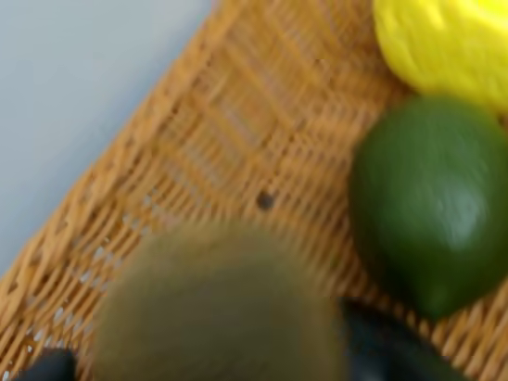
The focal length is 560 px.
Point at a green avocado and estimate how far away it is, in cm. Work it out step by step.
Pixel: (428, 190)
Opposite edges: (428, 97), (428, 318)
Size in pixels = 318 - 97 = 221 px
Physical size: about 6.8 cm
Distance = focal length * physical size / size in pixels = 560 * 6.8 / 221 = 17.2 cm
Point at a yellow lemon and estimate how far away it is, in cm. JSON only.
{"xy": [445, 46], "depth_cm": 19.2}
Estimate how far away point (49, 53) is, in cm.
21.0
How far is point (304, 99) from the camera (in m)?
0.244
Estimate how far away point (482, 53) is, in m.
0.186
